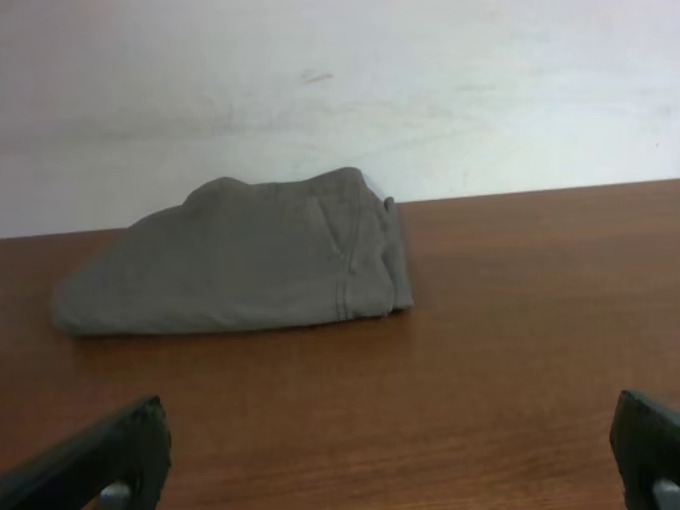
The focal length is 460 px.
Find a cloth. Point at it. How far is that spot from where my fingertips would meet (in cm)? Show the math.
Where the fingertips would meet: pixel (388, 419), depth: about 9.5 cm
Cloth: pixel (268, 255), depth: about 46.0 cm
Ahead = object depth - fingertip depth = 46.0 - 9.5 = 36.5 cm
Right of the fingertips: about -12.4 cm
Down from the fingertips: about -3.5 cm
Straight-line distance = sqrt(ahead^2 + right^2 + down^2) = sqrt(36.5^2 + (-12.4)^2 + (-3.5)^2) = 38.7 cm
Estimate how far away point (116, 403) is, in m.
0.340
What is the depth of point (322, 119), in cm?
57.6
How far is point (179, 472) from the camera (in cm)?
28.7
